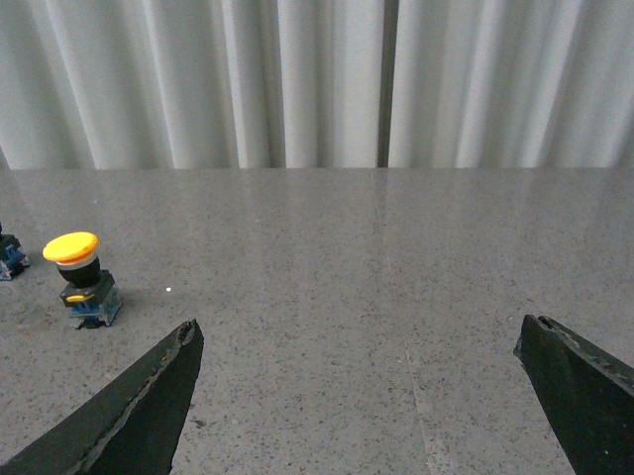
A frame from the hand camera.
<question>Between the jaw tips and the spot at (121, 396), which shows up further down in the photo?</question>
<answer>The spot at (121, 396).</answer>
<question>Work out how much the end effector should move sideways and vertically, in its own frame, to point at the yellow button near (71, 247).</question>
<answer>8.0in left; 3.5in down.</answer>
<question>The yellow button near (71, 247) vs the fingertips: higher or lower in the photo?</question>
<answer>Higher.</answer>
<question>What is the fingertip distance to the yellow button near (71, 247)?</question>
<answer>11.5in.</answer>
